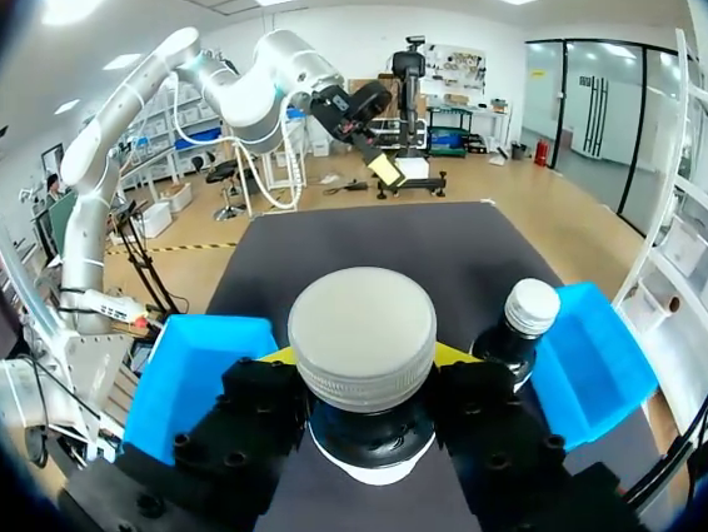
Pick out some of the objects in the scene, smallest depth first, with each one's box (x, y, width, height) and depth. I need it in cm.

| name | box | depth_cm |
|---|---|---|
| black tripod | [377, 36, 70, 163] | 196.8 |
| black stool | [205, 160, 40, 62] | 213.0 |
| white plastic bin | [164, 183, 29, 30] | 238.7 |
| blue plastic bin | [174, 126, 47, 24] | 320.2 |
| white pegboard | [422, 44, 65, 54] | 348.4 |
| red fire extinguisher | [534, 140, 15, 26] | 350.1 |
| white plastic bin | [313, 140, 16, 16] | 375.3 |

